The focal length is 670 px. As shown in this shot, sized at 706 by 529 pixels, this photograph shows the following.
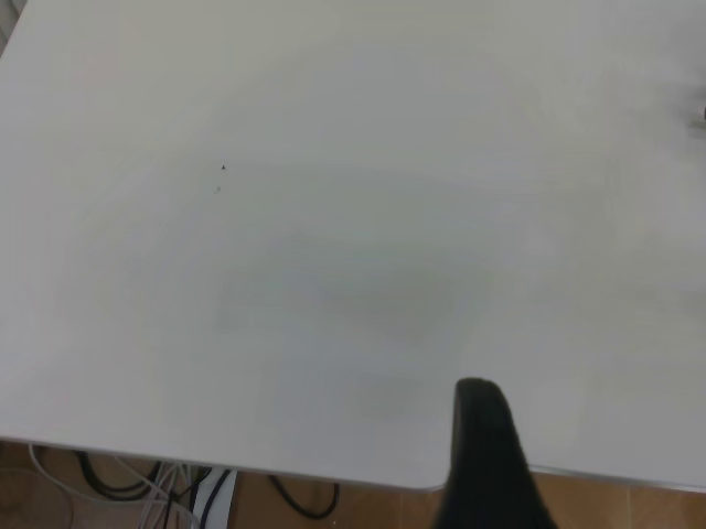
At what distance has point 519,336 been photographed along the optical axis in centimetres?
49.9

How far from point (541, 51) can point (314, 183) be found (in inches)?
9.61

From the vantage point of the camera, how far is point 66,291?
50.8 cm

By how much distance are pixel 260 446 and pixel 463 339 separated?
164 mm

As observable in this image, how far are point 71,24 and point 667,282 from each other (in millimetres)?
555

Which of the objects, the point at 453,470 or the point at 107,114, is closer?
the point at 453,470

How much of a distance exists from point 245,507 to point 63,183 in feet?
3.155

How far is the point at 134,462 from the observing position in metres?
1.392

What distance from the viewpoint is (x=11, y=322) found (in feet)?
1.633

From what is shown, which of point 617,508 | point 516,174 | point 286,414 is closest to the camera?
point 286,414

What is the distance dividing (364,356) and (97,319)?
19.8 cm

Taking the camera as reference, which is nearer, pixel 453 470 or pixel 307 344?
pixel 453 470

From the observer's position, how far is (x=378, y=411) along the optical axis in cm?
47.4

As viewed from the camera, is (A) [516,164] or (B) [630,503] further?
(B) [630,503]

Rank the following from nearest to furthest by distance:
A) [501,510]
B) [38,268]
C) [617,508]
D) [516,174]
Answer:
[501,510] → [38,268] → [516,174] → [617,508]

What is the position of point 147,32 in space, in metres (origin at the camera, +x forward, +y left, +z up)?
(0.613, 0.192, 0.217)

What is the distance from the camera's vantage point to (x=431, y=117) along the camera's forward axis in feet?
1.905

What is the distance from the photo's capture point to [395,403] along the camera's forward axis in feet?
1.564

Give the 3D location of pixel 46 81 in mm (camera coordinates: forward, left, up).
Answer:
(589, 271, 166)

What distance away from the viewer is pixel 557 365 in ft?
1.610

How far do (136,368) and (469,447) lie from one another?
42.5 centimetres

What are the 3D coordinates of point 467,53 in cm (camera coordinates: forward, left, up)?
(61.0, -9.6, 19.7)

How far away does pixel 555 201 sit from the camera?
0.548m
